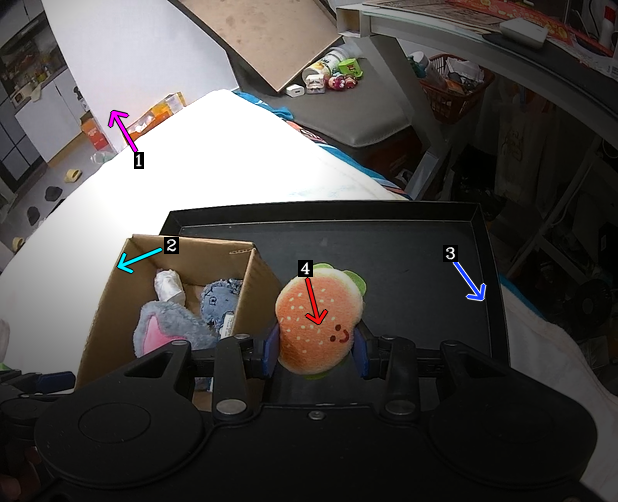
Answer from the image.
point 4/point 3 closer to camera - Point 4
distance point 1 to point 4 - 169.6 cm
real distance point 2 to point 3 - 39.6 cm
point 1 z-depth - 113.1 cm
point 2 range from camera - 25.1 cm
